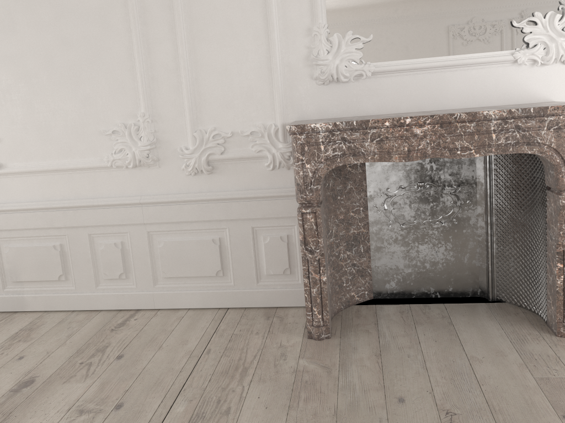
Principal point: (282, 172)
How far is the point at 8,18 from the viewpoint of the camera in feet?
10.7

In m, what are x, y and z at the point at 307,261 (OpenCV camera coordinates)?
(0.14, 0.51, 2.76)

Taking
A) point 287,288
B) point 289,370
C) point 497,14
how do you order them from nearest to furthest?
point 289,370, point 497,14, point 287,288

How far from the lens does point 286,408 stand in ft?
7.22

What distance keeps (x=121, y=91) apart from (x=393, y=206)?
6.37 feet

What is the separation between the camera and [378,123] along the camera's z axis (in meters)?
2.55

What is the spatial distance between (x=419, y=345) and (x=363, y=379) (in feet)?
1.47

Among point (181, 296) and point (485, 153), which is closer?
point (485, 153)

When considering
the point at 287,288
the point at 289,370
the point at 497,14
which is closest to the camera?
the point at 289,370

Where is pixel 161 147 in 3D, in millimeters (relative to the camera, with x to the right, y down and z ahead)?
(-800, -168, 3238)

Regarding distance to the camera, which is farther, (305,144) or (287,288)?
(287,288)

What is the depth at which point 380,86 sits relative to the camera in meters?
2.98

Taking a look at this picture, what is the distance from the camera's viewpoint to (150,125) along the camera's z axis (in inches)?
126

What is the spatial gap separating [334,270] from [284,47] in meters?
1.43

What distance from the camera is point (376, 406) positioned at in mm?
2163

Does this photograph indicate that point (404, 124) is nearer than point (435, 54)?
Yes

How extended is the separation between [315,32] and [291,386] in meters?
1.98

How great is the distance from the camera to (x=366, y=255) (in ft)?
10.7

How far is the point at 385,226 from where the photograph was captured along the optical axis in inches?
127

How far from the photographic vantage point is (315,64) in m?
2.97

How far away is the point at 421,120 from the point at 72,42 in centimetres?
229

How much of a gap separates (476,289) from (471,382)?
1018 millimetres

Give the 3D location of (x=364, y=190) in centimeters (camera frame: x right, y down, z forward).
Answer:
(54, 12, 319)
